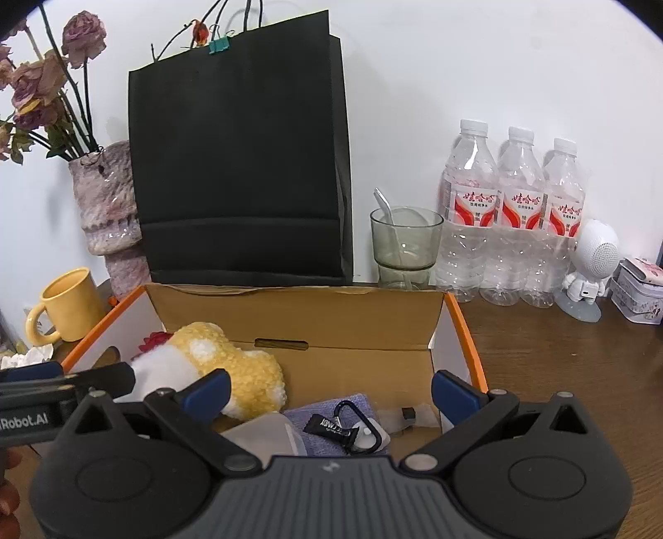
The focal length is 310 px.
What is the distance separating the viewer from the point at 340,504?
4.5 centimetres

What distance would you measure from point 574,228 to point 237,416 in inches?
16.41

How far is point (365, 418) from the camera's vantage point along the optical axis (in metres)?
0.22

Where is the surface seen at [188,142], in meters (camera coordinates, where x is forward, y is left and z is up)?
(0.268, 0.152, 0.164)

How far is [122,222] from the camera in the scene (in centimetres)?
33.5

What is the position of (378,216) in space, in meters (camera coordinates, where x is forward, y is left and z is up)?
(0.374, -0.057, 0.103)

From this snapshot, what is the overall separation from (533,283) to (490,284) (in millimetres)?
65

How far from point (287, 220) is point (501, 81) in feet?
1.02

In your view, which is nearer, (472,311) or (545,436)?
(545,436)

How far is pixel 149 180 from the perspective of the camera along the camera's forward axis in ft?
0.96

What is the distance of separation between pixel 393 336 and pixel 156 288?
0.26 m

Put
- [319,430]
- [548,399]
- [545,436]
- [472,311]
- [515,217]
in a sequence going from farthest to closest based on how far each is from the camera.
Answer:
[472,311]
[515,217]
[548,399]
[319,430]
[545,436]

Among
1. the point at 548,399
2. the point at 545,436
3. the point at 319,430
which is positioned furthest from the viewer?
the point at 548,399

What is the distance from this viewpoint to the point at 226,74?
228 millimetres

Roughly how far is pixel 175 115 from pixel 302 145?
15.3 centimetres

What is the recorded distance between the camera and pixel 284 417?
7.22 inches

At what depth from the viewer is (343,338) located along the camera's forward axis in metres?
0.30

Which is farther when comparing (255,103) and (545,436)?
(255,103)

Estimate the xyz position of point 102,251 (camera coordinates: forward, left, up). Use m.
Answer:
(0.336, 0.319, 0.065)

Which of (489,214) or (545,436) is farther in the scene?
(489,214)

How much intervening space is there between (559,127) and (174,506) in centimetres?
47.1

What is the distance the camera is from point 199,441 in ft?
0.20

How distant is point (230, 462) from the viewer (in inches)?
2.17
